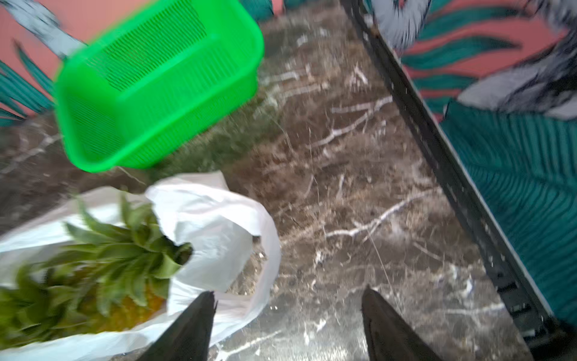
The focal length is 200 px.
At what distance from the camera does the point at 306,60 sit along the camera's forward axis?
440mm

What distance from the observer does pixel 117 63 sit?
0.437 metres

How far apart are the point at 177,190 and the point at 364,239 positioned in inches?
11.24

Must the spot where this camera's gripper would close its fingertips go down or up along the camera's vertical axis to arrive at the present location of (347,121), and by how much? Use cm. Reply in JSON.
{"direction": "up", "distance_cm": 16.5}

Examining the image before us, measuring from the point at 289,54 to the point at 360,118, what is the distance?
213mm

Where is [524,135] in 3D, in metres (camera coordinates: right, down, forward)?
(0.314, -0.061, 0.265)

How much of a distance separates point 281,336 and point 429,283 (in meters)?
0.236

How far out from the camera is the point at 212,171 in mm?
402

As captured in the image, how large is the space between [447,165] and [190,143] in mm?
502

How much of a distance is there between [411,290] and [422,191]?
146 millimetres

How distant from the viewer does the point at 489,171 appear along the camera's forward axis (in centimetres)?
32.7

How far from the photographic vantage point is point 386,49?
1.510 ft

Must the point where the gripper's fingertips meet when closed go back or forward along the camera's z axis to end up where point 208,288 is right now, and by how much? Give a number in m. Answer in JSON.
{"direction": "forward", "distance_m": 0.075}

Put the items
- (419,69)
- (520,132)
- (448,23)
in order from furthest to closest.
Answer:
(419,69)
(448,23)
(520,132)

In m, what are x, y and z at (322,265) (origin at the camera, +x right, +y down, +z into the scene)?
(0.060, 0.122, 0.331)

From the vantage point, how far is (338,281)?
1.056 ft

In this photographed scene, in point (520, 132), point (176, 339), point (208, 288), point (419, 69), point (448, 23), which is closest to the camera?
point (176, 339)

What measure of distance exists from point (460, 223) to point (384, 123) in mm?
197

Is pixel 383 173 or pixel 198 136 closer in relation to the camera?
pixel 383 173

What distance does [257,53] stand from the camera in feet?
1.103

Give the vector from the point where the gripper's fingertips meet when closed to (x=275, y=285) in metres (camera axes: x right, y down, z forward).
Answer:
(-0.017, 0.103, 0.237)

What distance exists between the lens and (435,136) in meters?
0.392

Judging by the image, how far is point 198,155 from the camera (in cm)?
41.7

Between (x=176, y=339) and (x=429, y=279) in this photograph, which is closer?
(x=176, y=339)

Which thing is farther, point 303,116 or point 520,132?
point 303,116

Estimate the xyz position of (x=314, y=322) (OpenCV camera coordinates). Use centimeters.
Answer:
(4.5, 19.7, 31.2)

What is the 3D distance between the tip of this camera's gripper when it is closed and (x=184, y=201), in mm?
118
